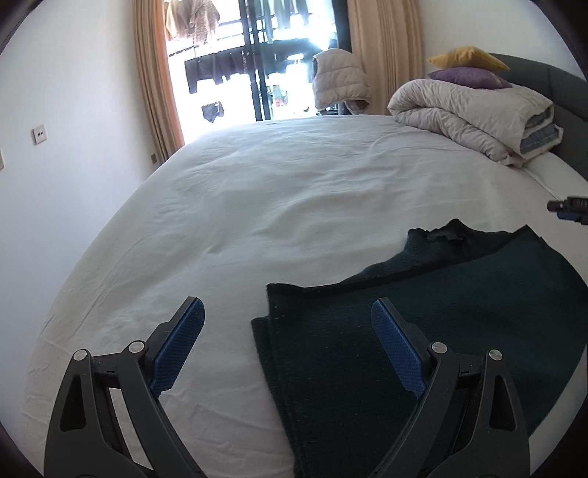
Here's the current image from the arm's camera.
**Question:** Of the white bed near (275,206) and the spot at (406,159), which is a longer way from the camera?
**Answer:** spot at (406,159)

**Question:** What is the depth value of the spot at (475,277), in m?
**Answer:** 0.196

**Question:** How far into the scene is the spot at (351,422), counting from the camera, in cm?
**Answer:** 11.8

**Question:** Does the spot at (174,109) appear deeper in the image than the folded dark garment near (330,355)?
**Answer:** Yes

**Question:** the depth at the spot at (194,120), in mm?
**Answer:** 2874

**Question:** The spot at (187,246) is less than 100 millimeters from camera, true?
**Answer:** No

